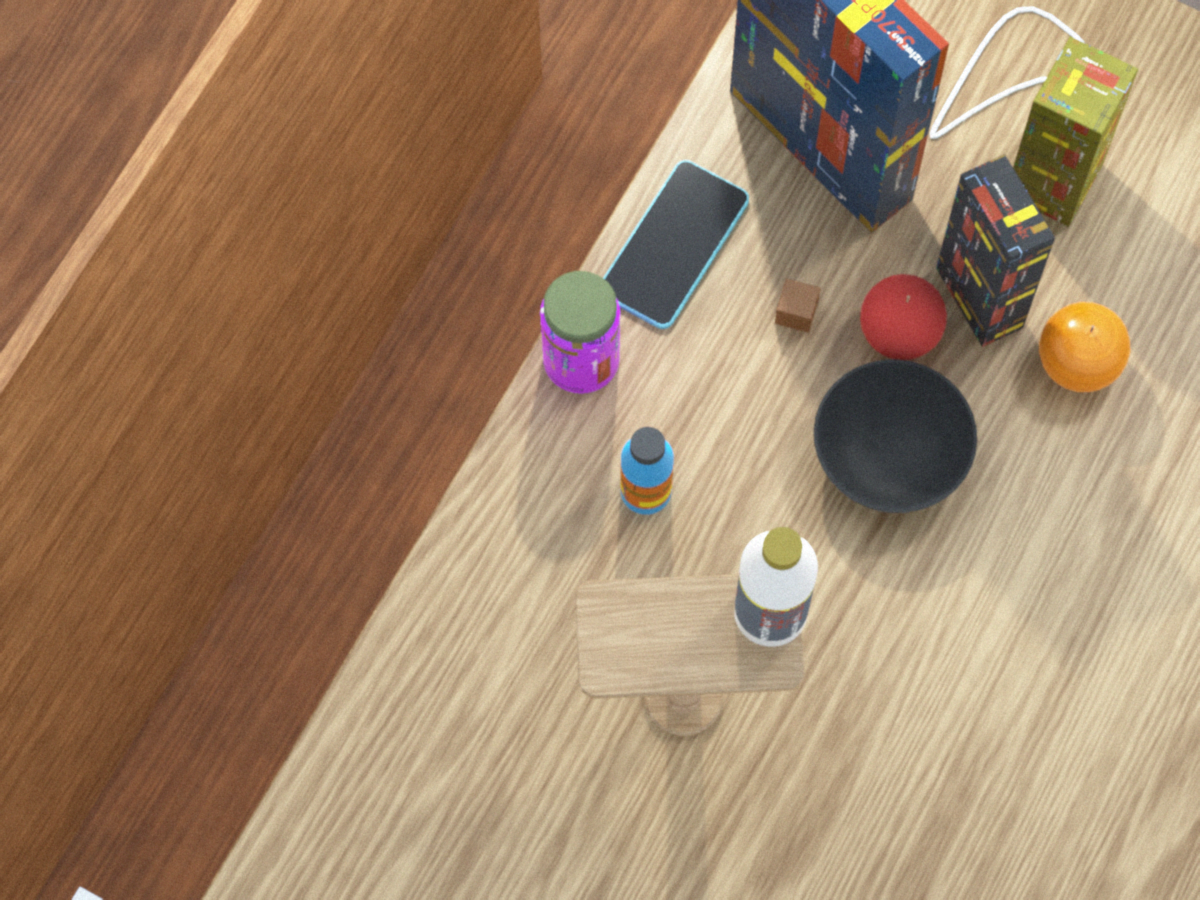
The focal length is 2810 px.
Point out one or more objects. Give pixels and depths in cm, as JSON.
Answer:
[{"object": "box", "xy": [1072, 128], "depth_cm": 241.3}]

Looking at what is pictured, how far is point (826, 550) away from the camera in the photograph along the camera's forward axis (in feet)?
8.082

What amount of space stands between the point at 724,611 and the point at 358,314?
1.144 meters

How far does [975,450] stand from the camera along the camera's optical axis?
8.031 ft

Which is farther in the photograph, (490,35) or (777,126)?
(490,35)

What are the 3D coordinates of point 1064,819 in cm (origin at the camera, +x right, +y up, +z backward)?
(39.4, -31.3, -237.9)

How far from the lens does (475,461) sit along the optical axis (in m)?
2.493

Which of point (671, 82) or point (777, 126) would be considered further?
point (671, 82)

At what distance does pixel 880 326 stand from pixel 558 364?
28.6cm

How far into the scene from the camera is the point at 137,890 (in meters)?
3.189

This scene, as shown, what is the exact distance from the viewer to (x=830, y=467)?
246.3cm

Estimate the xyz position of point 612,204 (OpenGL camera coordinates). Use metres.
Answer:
(0.016, 0.305, -3.488)

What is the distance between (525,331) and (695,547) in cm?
100.6

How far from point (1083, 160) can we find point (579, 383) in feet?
1.584

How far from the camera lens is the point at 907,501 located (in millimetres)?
2462

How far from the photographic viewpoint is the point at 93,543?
2.794 meters

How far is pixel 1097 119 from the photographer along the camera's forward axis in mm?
2401
